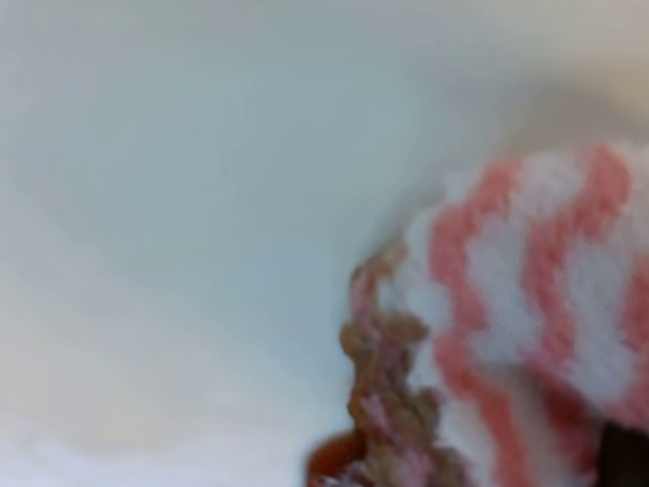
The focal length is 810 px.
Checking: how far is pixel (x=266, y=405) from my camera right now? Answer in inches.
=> 5.8
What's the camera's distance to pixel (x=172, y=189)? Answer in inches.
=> 5.6
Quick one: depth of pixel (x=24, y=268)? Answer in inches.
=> 5.9
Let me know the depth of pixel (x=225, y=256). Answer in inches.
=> 5.6
